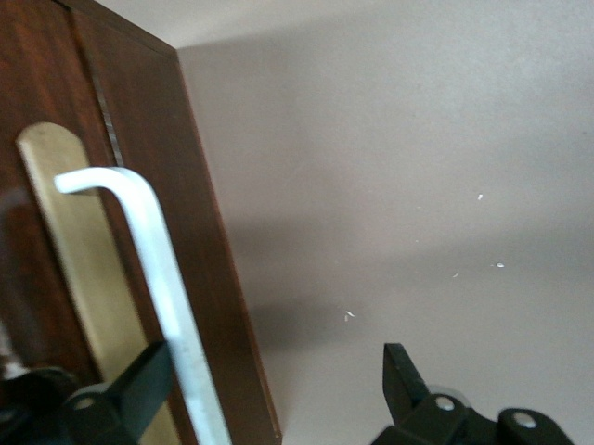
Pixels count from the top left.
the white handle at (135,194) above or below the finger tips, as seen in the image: above
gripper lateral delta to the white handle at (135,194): left by 5.1 cm
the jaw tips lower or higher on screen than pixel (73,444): higher
